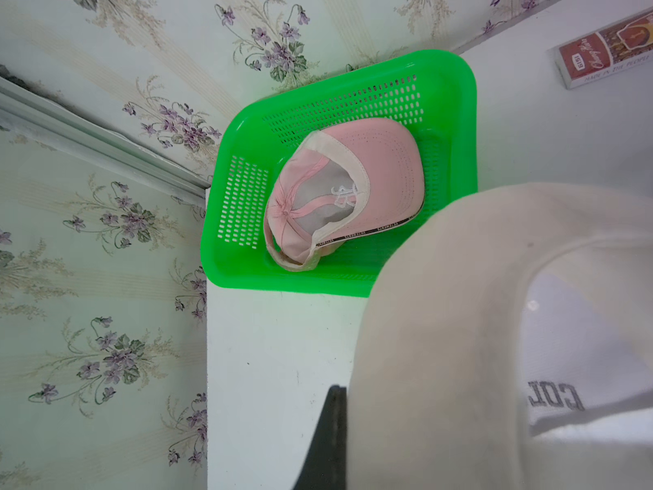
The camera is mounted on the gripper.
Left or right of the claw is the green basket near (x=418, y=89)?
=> Right!
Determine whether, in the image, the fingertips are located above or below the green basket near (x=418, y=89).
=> The fingertips appear below the green basket near (x=418, y=89) in the image.
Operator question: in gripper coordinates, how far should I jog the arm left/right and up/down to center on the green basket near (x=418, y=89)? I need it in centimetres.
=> It's 8.3 cm right and 9.2 cm up in the gripper's frame.
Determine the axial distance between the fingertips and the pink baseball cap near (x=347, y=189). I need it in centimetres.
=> 33.7 cm ahead.
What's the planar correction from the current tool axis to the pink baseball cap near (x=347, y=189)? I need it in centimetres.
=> It's 0.7 cm left and 3.2 cm down.
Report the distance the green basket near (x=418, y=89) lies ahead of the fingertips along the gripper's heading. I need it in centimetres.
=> Around 32.5 cm forward.
